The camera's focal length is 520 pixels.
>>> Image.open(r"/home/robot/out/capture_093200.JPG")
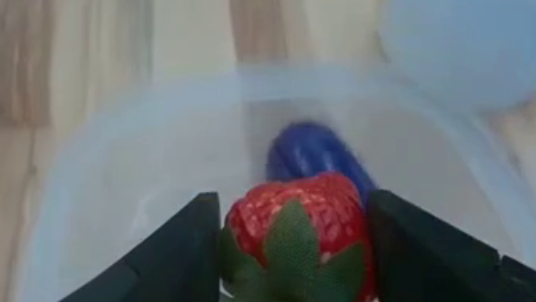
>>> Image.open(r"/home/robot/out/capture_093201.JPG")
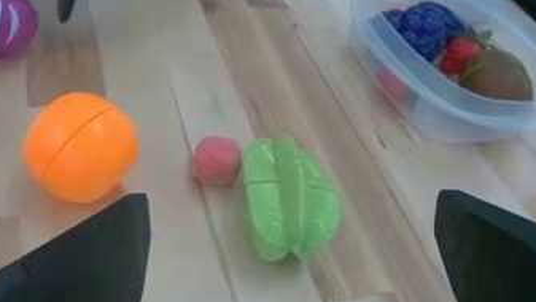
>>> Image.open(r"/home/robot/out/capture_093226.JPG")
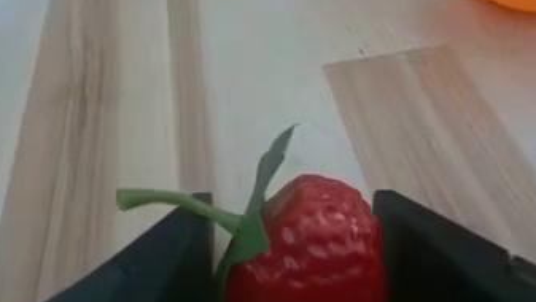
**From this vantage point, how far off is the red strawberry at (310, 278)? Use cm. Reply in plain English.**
The distance from the camera to the red strawberry at (310, 278) is 8.6 cm.

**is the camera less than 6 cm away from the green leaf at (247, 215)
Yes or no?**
no

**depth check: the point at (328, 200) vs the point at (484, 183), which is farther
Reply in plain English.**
Of the point at (328, 200) and the point at (484, 183), the more remote from the camera is the point at (484, 183).

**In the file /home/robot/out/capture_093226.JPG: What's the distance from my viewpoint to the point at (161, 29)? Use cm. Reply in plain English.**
From the lens, the point at (161, 29) is about 16.2 cm away.

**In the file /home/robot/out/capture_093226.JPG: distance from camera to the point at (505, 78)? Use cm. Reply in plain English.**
The point at (505, 78) has a depth from the camera of 13.7 cm.

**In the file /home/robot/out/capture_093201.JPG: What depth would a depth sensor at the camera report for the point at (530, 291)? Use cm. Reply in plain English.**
From the lens, the point at (530, 291) is about 7.9 cm away.

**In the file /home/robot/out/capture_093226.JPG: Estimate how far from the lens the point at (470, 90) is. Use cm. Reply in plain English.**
The point at (470, 90) appears at a camera distance of 13.5 cm.

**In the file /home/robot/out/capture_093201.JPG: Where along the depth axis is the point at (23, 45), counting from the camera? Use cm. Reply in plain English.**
Looking through the camera, the point at (23, 45) is about 30.4 cm away.

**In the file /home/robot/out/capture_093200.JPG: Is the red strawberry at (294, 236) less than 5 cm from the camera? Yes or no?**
no

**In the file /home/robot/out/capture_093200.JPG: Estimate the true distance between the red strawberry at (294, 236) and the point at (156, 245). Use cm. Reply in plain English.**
The distance of the red strawberry at (294, 236) from the point at (156, 245) is about 2.5 cm.

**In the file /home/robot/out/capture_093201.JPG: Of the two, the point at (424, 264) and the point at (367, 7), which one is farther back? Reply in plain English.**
Looking at the point at (424, 264) and the point at (367, 7), the one further back is the point at (367, 7).

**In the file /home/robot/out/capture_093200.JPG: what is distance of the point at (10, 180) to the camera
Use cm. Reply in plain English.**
The point at (10, 180) is at a depth of 22.2 cm.

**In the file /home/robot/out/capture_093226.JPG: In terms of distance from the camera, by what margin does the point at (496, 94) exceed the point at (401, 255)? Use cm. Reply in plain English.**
Compared with the point at (401, 255), the point at (496, 94) is farther from the lens by 4.1 cm.

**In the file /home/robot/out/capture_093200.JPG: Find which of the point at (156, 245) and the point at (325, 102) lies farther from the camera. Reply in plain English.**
For the point at (156, 245) versus the point at (325, 102), the deeper object is the point at (325, 102).

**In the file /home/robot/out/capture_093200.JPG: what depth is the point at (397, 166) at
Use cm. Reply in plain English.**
The camera's distance to the point at (397, 166) comes out to 22.8 cm.

